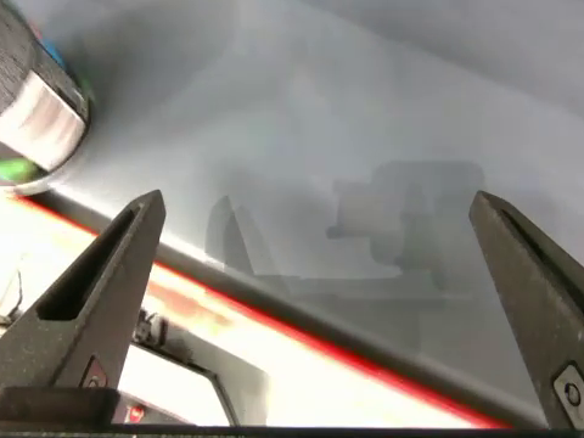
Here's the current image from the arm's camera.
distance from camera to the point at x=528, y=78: 20 centimeters.
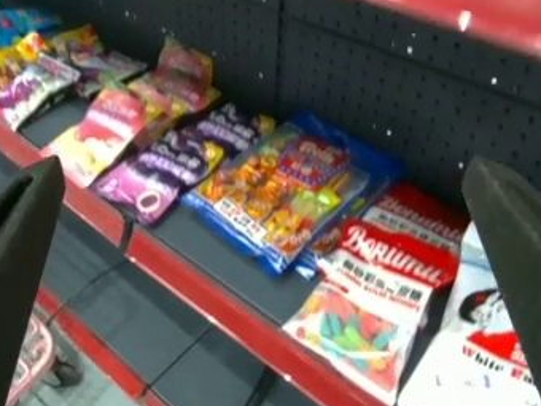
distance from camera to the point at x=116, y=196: 66 centimeters.
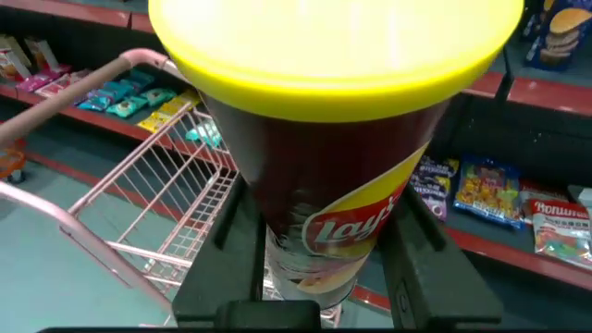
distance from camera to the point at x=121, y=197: 149 centimeters.
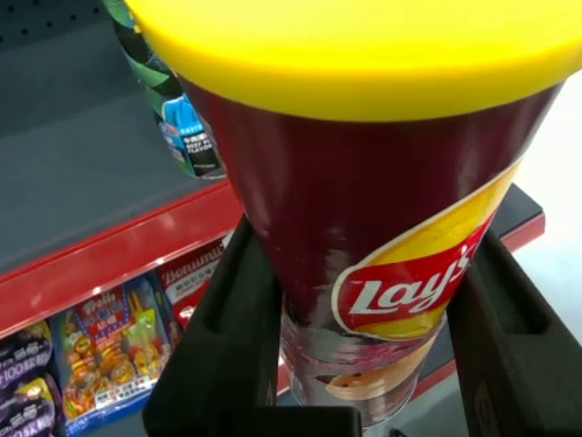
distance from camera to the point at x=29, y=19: 48 centimeters.
